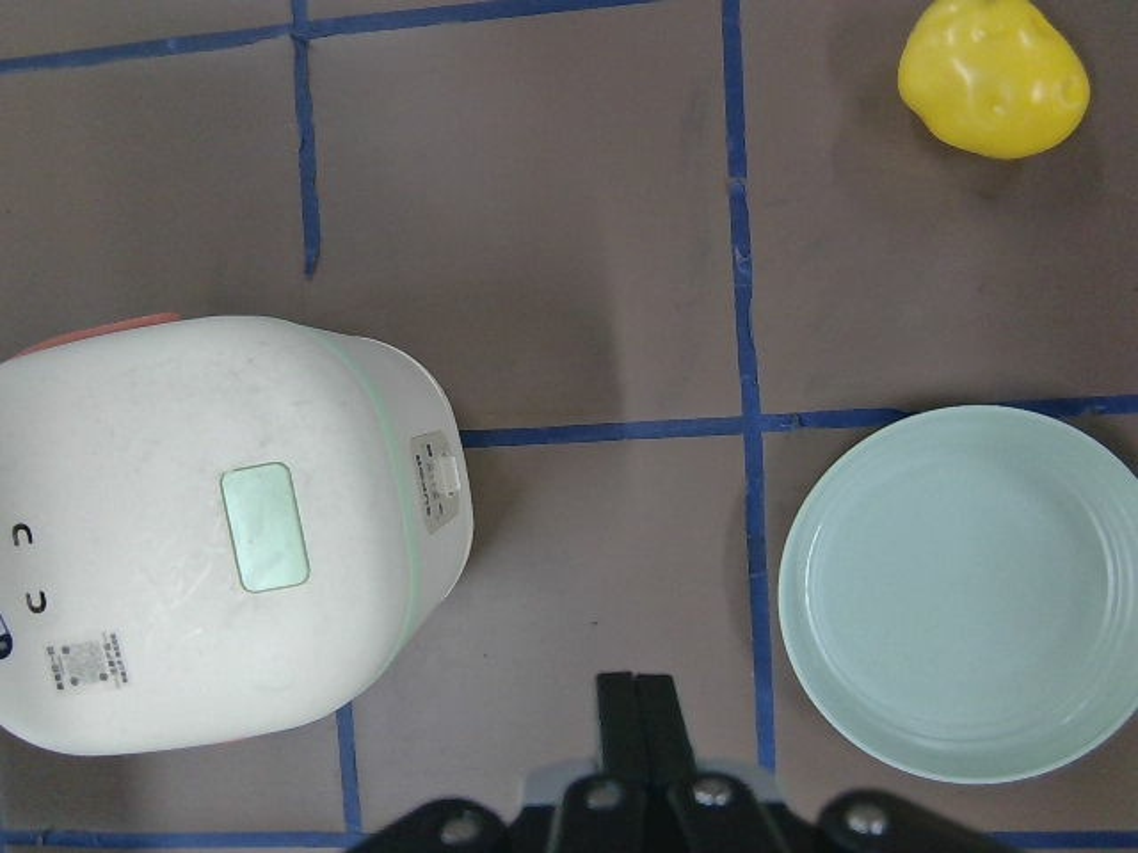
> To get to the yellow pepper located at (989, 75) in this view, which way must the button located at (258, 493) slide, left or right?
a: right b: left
a
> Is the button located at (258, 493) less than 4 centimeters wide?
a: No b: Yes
b
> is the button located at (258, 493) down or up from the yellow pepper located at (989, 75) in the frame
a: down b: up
a
